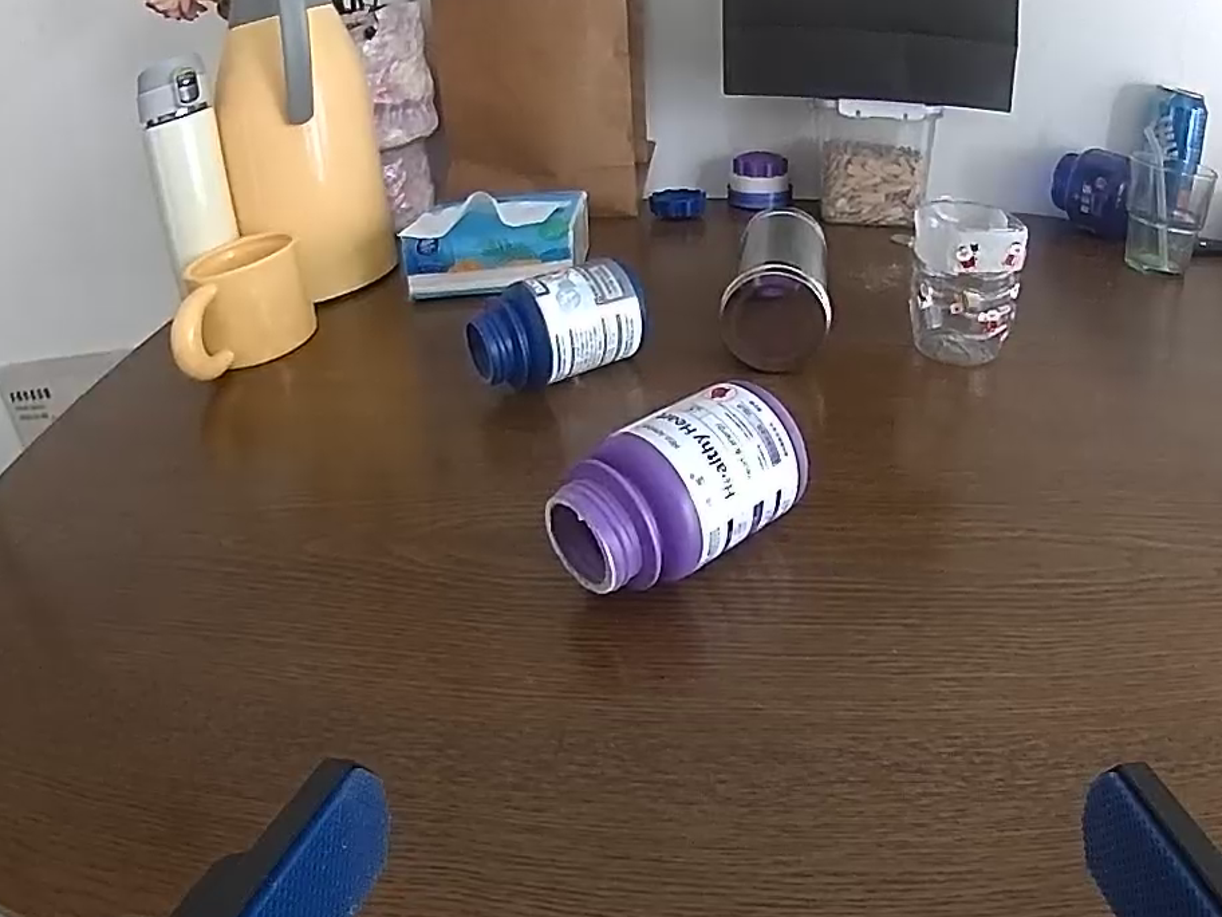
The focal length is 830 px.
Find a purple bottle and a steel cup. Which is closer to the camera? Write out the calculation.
Purple bottle: at (684, 485), depth ≈ 30.1 cm
Steel cup: at (777, 292), depth ≈ 45.2 cm
Comparison: 30.1 < 45.2
Answer: purple bottle
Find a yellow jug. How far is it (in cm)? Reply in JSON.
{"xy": [295, 129], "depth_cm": 50.8}
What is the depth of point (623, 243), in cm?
68.0
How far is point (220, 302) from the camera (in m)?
0.476
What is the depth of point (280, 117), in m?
0.497
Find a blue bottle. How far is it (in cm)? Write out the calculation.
Location: (560, 326)
Opposite edges: (469, 352), (644, 304)
Size in pixels = √((644 - 469)² + (352 - 304)²) = 181 px
True size ≈ 10.3 cm
Depth = focal length × true size / size in pixels = 830 × 10.3 / 181 = 47.2 cm
